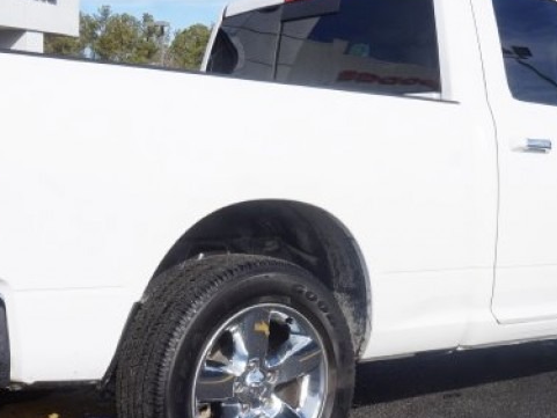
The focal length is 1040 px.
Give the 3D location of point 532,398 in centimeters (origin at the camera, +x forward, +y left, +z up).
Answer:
(515, -126, -94)

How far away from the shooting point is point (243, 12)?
17.6ft

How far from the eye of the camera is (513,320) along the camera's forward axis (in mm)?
4364

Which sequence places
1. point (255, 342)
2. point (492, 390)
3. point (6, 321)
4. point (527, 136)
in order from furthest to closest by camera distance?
point (492, 390), point (527, 136), point (255, 342), point (6, 321)

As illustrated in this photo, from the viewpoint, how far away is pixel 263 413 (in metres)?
3.55

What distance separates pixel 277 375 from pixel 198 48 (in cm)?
3331

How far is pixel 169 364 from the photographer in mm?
3160

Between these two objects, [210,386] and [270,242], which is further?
[270,242]

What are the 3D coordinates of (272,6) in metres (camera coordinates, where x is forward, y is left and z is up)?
(5.15, 0.03, 0.98)

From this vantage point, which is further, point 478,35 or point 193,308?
point 478,35

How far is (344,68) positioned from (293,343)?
5.07 ft

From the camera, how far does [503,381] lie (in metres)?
5.53

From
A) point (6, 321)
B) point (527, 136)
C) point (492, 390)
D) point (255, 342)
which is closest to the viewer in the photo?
point (6, 321)

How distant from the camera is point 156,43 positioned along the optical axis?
36117 mm

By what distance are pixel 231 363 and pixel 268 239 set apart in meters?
0.64

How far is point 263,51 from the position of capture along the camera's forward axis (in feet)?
16.9

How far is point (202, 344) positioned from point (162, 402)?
0.23m

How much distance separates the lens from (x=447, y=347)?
4.18m

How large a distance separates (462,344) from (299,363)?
94 cm

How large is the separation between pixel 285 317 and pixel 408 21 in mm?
1561

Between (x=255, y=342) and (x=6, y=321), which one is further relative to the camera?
(x=255, y=342)

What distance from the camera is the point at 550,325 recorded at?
4533mm

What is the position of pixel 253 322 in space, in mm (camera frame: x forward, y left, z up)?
(3465, 85, -380)
